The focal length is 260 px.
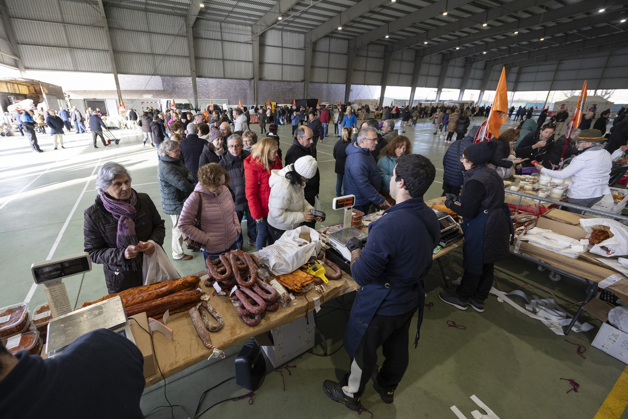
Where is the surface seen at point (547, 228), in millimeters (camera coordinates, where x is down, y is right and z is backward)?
(254, 3191, -3586)

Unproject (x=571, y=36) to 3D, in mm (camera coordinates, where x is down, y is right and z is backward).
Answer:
(-15758, 23434, -23922)

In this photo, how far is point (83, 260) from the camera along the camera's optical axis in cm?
150

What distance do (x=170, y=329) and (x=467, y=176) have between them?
3.11 meters

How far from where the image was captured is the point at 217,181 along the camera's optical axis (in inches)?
103

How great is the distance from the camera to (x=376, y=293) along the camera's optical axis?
5.91 feet

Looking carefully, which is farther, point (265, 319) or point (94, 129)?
point (94, 129)

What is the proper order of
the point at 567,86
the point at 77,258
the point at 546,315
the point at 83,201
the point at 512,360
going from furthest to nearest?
the point at 567,86
the point at 83,201
the point at 546,315
the point at 512,360
the point at 77,258

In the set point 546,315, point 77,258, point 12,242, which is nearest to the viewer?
point 77,258

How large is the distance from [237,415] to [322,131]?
9.30 metres

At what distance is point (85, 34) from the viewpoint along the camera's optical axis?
17.5m

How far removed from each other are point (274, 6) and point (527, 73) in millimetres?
36391

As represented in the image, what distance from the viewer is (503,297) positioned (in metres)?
3.50

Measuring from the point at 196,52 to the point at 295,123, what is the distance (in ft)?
42.4

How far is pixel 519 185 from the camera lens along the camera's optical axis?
16.0ft

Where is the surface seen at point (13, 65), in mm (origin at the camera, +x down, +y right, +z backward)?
(-8764, -18276, -15961)

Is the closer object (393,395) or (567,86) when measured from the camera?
(393,395)

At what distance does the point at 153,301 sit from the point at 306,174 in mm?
1666

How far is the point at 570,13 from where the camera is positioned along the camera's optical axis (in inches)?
635

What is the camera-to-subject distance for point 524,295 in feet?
11.3

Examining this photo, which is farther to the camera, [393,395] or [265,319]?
[393,395]

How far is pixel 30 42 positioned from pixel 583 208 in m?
26.8

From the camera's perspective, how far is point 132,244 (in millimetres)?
2158
